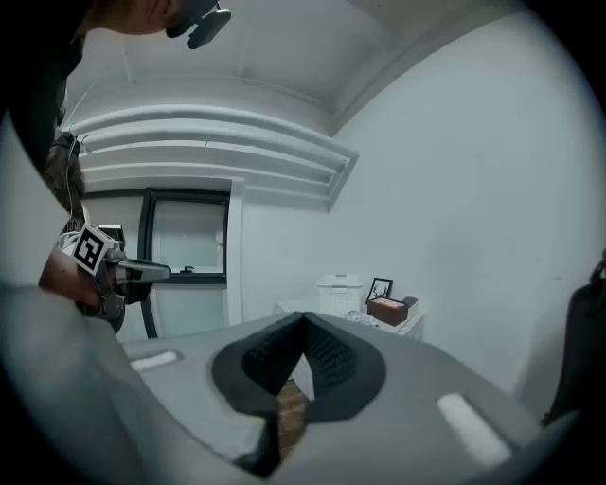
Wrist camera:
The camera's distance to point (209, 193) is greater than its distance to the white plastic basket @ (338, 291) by 0.6 m.
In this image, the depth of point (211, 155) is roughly 1.1 m.
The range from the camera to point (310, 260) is 1.5 m.
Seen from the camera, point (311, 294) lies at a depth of 1.5 m.
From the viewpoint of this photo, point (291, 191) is 1.5 m away.
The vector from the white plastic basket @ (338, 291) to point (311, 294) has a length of 0.8 m.
